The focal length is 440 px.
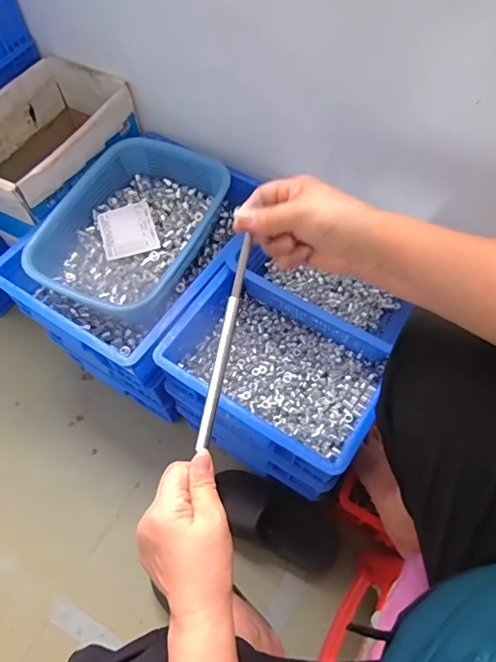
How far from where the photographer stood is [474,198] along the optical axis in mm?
669

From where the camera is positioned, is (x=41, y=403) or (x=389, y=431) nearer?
(x=389, y=431)

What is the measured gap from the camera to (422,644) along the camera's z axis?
1.098 feet

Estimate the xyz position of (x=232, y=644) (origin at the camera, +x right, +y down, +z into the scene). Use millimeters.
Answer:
(-11, 229, 325)

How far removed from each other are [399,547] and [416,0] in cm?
69.2

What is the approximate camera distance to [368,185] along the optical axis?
74.8cm

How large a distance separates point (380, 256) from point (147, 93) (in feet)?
2.127

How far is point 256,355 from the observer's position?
72.2 centimetres

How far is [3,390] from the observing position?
3.141ft

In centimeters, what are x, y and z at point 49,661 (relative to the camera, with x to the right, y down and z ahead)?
(-32.3, 53.8, 72.4)

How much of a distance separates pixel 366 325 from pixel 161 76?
1.807ft

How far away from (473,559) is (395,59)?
1.894 feet

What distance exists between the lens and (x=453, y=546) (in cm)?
42.3

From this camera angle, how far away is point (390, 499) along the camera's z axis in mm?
629

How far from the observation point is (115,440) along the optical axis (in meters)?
0.889

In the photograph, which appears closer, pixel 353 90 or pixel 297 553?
pixel 353 90

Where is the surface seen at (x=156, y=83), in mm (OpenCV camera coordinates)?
(-161, -436, 783)

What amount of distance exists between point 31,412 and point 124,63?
69.7 cm

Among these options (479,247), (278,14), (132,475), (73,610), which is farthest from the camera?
(132,475)

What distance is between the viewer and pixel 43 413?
0.924 meters

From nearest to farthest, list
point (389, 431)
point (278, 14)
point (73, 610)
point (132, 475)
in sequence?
point (389, 431)
point (278, 14)
point (73, 610)
point (132, 475)

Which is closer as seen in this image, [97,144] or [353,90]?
[353,90]

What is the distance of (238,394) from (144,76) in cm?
57.9
